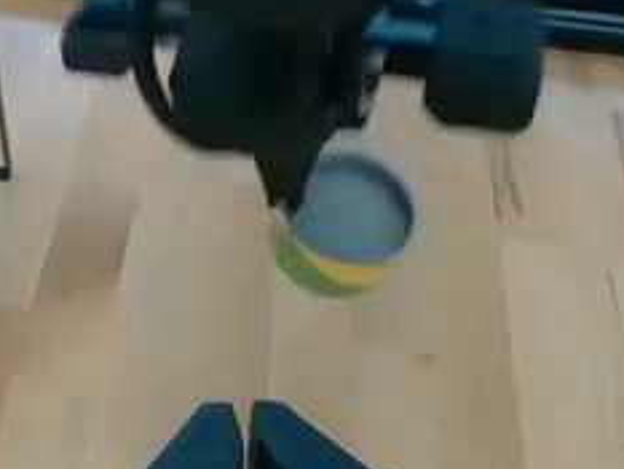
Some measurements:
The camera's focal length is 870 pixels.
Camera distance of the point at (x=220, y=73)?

28.5 cm

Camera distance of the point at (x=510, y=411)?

50.6 cm

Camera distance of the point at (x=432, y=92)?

33.1 cm

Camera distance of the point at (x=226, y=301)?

52.1 cm

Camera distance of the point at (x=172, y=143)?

60.2 cm

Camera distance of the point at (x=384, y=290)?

54.6 cm

